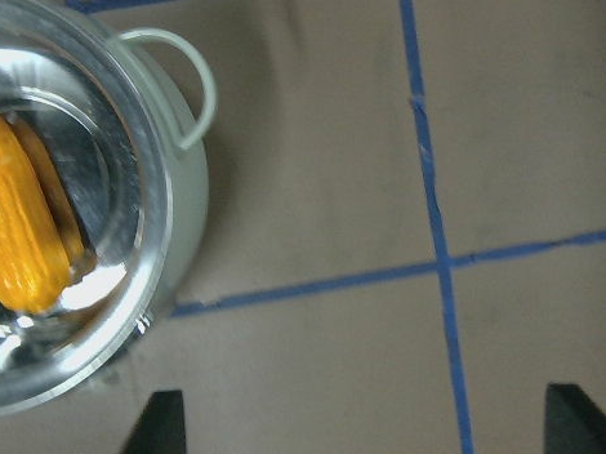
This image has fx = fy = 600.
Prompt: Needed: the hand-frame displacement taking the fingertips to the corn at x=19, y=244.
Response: left by 194 mm / up by 4 mm / forward by 207 mm

